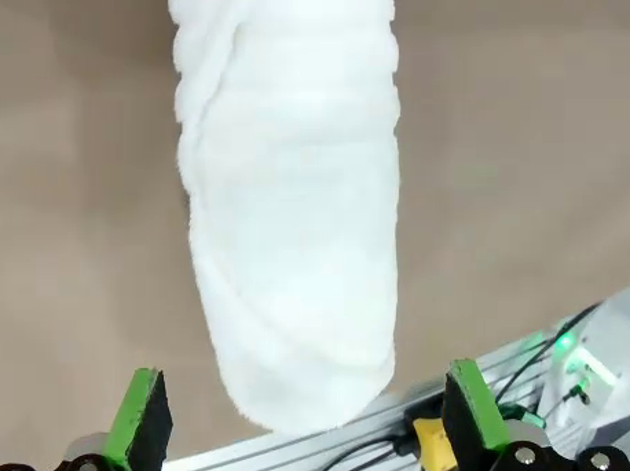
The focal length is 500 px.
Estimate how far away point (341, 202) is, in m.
0.170
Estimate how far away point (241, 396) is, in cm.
20.7
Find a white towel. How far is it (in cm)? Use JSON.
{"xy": [282, 4], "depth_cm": 13.9}
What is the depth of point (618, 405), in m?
0.562
